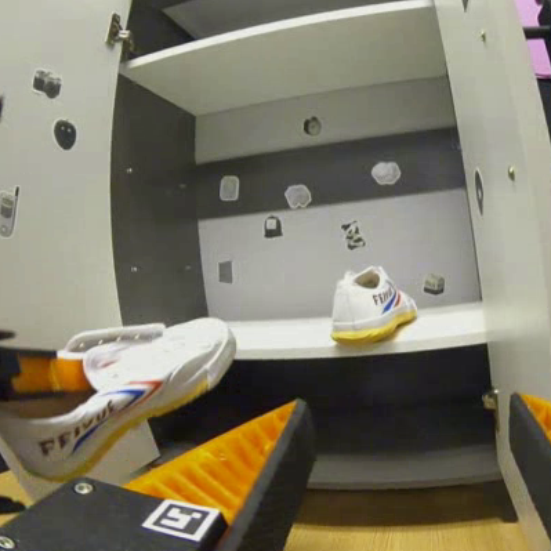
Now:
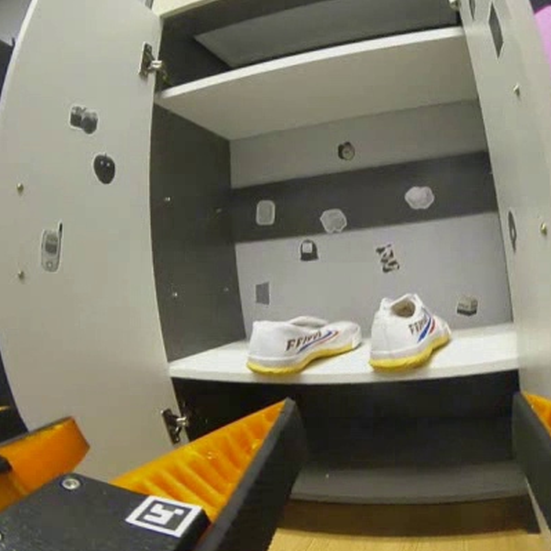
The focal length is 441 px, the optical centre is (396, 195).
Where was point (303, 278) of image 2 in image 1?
[266, 255]
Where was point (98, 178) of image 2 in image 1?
[58, 143]
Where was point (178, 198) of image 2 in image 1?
[140, 170]
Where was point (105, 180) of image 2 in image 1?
[65, 145]
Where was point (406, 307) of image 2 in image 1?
[370, 279]
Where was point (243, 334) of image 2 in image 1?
[205, 313]
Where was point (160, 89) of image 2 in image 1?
[126, 58]
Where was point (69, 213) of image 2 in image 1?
[26, 177]
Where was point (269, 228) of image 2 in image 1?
[234, 204]
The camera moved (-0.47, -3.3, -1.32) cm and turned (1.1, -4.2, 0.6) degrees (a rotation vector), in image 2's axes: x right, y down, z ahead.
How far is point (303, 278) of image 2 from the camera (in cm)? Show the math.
Match in image 1: (266, 255)
Lens distortion: too large to triangulate
Estimated depth ≈ 81.7 cm
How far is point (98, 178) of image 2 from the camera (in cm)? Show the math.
Match in image 1: (58, 143)
Lens distortion: too large to triangulate
Estimated depth ≈ 46.5 cm
